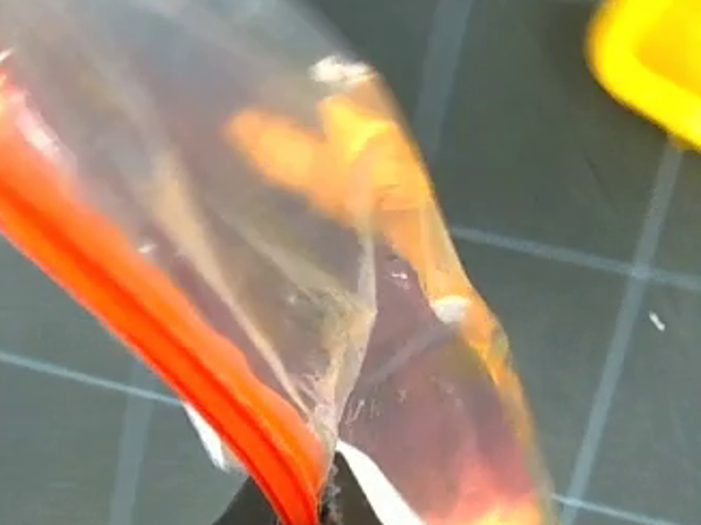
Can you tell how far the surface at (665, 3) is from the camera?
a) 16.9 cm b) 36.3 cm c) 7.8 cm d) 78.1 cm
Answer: b
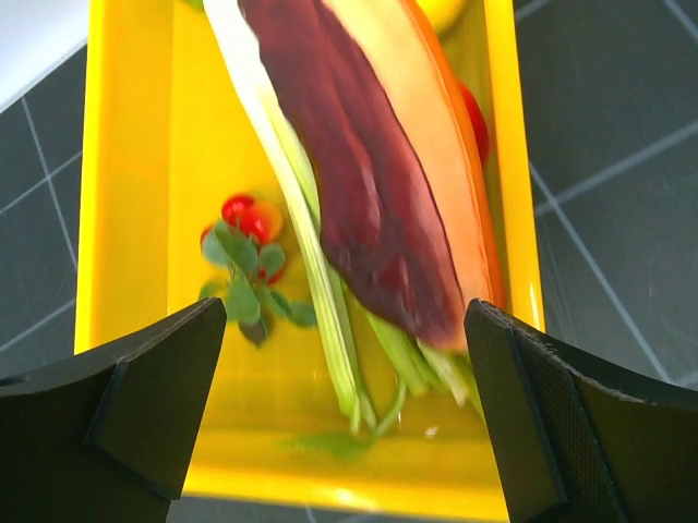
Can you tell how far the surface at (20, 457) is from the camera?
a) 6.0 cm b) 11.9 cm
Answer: a
